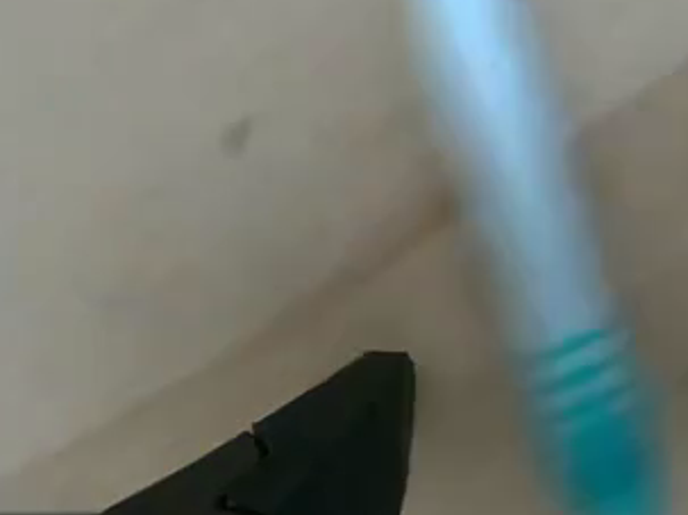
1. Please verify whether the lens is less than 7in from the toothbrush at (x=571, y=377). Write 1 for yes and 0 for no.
1
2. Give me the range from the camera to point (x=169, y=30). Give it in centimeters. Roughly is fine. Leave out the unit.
10
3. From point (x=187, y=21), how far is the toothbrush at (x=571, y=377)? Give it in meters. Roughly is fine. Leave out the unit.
0.07
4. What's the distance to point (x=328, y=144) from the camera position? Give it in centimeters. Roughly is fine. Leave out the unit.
10
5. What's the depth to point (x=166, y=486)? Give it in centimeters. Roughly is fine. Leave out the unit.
7
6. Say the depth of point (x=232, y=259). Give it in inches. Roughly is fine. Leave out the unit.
4
